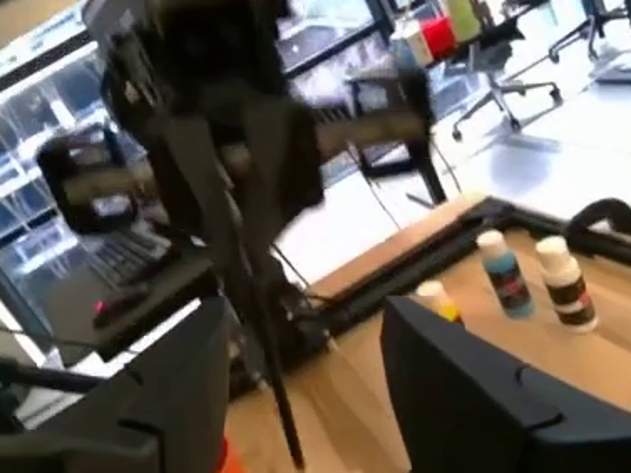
closest between the spot at (538, 193) and the spot at (303, 81) - the spot at (538, 193)
the spot at (337, 284) distance to camera - 0.87 metres
depth to the spot at (452, 22) - 2.35 metres
further back: the spot at (446, 0) or the spot at (365, 127) - the spot at (446, 0)
camera-to-spot at (600, 91) distance - 3.30 metres
measured distance the spot at (365, 127) to the spot at (538, 193) - 2.57 metres
d(the spot at (446, 0), the spot at (452, 22)) - 0.09 metres
Distance (the spot at (337, 284), the spot at (303, 81)) - 2.99 metres
